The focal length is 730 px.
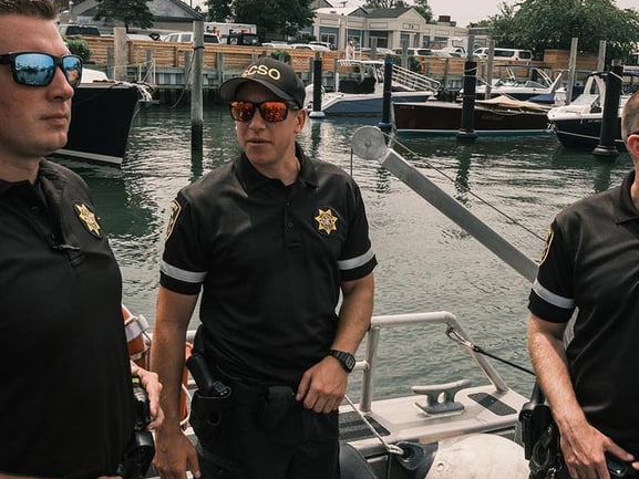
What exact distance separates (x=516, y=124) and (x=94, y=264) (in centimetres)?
2621

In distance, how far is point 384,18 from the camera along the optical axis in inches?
2869

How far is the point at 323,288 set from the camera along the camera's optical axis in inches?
95.1

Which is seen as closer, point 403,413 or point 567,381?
point 567,381

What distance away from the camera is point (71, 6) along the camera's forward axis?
63657 millimetres

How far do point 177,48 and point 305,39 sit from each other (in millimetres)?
27904

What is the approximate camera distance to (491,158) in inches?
867

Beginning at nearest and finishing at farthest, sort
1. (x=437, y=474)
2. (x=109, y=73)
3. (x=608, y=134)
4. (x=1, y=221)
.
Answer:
(x=1, y=221), (x=437, y=474), (x=608, y=134), (x=109, y=73)

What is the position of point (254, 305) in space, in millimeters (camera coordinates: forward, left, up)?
(2328, 207, -211)

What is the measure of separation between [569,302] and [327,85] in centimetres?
3750

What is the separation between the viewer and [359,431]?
130 inches

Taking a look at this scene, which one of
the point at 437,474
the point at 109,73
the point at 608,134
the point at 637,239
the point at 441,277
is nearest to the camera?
the point at 637,239

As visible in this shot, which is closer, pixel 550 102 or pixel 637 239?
pixel 637 239

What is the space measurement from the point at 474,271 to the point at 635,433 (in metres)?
7.64

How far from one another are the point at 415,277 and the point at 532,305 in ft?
23.2

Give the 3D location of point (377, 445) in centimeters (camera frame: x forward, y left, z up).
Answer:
(318, -25, -89)

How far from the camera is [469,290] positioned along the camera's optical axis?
353 inches

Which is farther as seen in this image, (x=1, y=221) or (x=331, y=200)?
(x=331, y=200)

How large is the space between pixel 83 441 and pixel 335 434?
1020 mm

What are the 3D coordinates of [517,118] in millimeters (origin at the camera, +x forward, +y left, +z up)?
(26231, -7164, 4362)

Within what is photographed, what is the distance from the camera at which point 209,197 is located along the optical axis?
237 centimetres

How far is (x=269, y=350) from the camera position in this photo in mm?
2342

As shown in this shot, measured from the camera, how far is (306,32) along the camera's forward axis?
65852 mm
